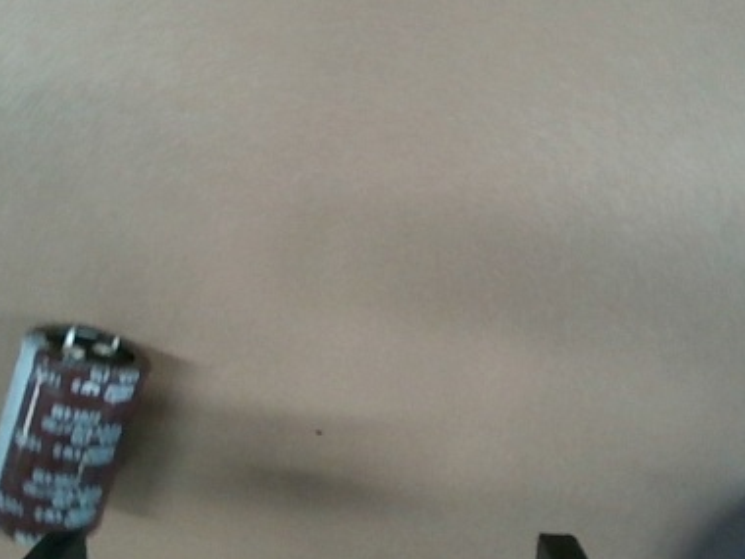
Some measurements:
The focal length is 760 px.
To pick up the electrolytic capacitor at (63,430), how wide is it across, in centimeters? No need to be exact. 3
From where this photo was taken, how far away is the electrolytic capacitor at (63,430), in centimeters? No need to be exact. 17
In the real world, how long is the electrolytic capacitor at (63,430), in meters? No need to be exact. 0.05
